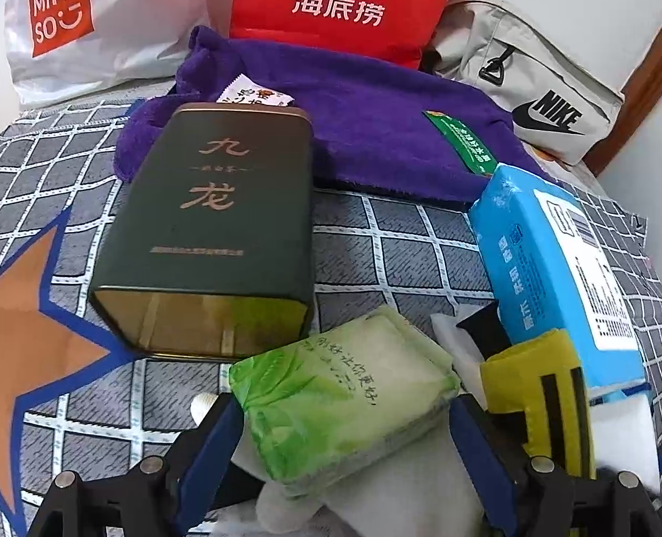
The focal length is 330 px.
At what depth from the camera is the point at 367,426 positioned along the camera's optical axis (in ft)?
0.308

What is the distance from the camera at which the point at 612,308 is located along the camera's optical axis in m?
0.145

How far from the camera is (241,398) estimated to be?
0.336 feet

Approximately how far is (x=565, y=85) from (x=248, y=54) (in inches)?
16.00

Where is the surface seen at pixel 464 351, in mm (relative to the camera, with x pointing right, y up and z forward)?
(72, -44, 163)

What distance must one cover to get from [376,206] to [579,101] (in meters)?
0.403

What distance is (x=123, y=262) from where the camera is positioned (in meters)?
0.091

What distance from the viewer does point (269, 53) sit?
0.971 ft

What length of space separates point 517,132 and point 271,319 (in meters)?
0.447

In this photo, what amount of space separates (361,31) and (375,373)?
36.1 cm

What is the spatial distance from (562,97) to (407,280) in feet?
1.299

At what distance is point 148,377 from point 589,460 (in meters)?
0.174

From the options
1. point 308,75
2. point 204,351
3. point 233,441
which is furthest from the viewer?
point 308,75

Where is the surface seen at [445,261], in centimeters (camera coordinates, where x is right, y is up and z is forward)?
(7.4, 0.6, 20.7)

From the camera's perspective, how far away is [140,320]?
0.104 meters

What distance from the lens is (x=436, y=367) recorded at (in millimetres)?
110

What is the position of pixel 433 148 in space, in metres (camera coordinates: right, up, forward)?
(0.094, 0.114, 0.284)

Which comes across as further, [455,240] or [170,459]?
[455,240]

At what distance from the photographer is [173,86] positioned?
21.2cm

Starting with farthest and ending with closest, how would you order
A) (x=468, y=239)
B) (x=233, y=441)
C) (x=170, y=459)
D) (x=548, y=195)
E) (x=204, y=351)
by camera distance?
(x=468, y=239) → (x=548, y=195) → (x=204, y=351) → (x=233, y=441) → (x=170, y=459)

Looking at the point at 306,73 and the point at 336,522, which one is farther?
the point at 306,73

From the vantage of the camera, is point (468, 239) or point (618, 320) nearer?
point (618, 320)

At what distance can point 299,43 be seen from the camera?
1.007 feet
